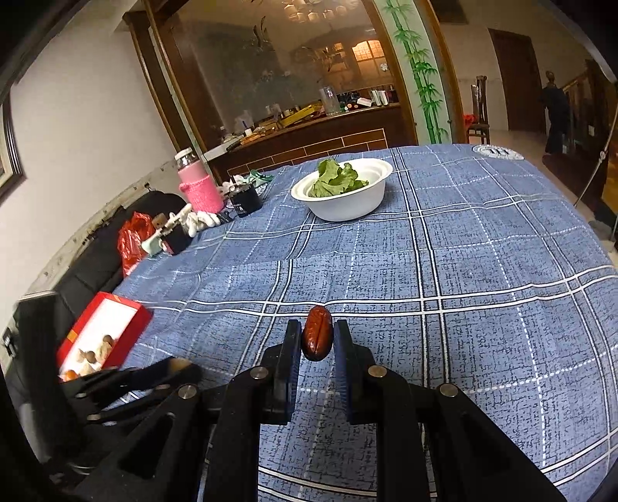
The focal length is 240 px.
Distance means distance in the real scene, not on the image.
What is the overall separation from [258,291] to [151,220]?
0.862 meters

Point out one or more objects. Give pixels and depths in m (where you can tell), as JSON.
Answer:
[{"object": "dark red date", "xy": [318, 342], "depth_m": 0.112}, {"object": "red box", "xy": [129, 309]}]

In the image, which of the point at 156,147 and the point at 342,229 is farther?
the point at 156,147

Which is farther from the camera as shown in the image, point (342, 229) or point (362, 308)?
point (342, 229)

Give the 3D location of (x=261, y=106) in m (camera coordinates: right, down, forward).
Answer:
(-0.333, -0.986, 1.207)

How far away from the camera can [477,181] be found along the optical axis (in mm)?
300

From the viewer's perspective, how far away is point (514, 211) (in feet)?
0.724

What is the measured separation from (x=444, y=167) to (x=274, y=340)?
0.402 m

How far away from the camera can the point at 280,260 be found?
12.01 inches

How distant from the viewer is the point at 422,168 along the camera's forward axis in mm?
387

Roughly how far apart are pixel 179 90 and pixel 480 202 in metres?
1.723

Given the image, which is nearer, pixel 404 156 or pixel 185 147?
pixel 404 156

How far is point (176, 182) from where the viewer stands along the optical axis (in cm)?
160.7

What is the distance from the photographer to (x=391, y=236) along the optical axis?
0.273 m

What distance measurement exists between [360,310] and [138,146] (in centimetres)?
196.5

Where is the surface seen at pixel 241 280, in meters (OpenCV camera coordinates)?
(-0.093, 0.019, 0.291)

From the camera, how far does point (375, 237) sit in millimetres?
280

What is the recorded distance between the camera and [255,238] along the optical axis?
37.4 centimetres
